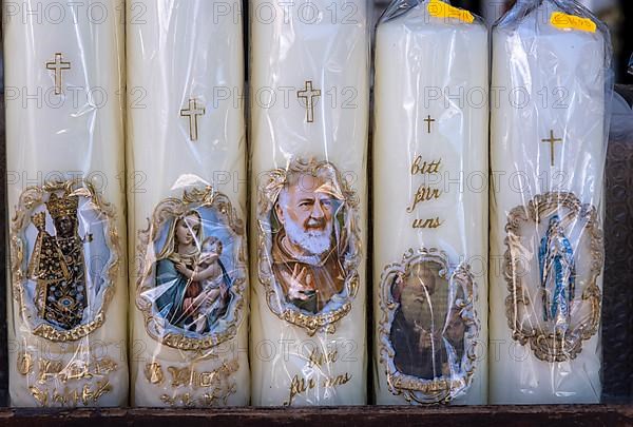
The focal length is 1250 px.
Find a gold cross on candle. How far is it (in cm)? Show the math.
Pixel: (309, 98)
Edges: (308, 80), (310, 122)
Size in pixels = √((310 − 308)² + (122 − 80)²) = 42 px
True size ≈ 2.2 cm
Depth = focal length × true size ÷ size in pixels = 1250 × 2.2 ÷ 42 = 65.5 cm
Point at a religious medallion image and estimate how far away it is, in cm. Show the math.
Pixel: (308, 245)
Edges: (302, 160), (312, 333)
Size in pixels = √((312 − 302)² + (333 − 160)²) = 173 px
True size ≈ 9.0 cm
Depth = focal length × true size ÷ size in pixels = 1250 × 9.0 ÷ 173 = 65.0 cm
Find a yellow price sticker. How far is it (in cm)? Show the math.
Pixel: (572, 22)
Edges: (550, 18), (596, 27)
Size in pixels = √((596 − 550)² + (27 − 18)²) = 47 px
True size ≈ 2.5 cm
Depth = focal length × true size ÷ size in pixels = 1250 × 2.5 ÷ 47 = 66.5 cm
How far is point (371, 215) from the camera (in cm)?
68.7
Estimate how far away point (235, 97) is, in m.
0.657
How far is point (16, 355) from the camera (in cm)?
65.6
